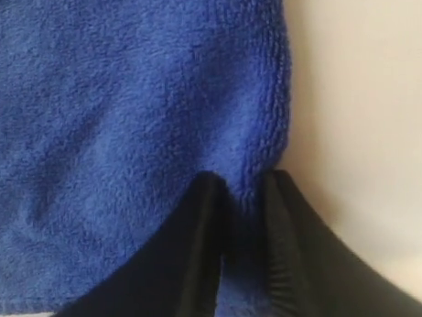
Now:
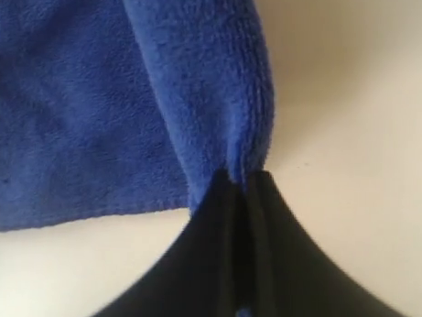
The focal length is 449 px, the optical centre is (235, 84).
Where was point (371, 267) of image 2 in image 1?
out of view
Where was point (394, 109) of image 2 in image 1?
out of view
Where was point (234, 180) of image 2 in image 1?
on the gripper
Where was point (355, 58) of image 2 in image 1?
out of view
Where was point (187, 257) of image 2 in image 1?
on the gripper
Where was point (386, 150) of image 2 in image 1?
out of view
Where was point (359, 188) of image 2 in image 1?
out of view
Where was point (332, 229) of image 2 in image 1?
out of view
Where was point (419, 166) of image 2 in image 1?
out of view
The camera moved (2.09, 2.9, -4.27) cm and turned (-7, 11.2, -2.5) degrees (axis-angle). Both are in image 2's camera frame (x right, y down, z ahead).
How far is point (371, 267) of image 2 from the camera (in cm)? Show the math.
Match in image 1: out of view, so can't triangulate
Depth by eye ≈ 18.4 cm
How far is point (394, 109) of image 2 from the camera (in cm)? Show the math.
Match in image 1: out of view, so can't triangulate
Depth by eye ≈ 17.3 cm
